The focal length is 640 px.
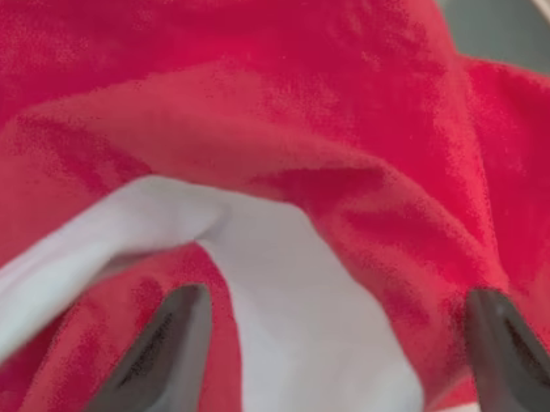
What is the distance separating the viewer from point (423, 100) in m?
0.107

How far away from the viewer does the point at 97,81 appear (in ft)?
0.386

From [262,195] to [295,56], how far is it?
0.080 feet

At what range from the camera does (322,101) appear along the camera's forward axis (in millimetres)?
110

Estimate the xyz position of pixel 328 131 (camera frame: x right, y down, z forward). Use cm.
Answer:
(0.9, -1.3, 10.9)

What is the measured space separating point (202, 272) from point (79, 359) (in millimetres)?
26

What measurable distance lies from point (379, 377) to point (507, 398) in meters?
0.025

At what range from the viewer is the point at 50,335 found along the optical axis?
116 mm

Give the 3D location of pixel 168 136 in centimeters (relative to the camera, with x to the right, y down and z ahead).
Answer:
(-1.8, -1.2, 11.1)

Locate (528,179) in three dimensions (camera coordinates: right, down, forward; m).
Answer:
(0.047, -0.005, 0.116)

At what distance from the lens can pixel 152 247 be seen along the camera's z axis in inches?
4.50

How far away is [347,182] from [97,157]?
44mm

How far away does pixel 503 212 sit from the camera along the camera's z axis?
0.117 metres

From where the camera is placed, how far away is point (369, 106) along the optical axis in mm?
109

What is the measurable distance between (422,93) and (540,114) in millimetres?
27

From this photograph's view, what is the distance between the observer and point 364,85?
0.358ft

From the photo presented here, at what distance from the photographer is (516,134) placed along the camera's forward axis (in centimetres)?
11.8
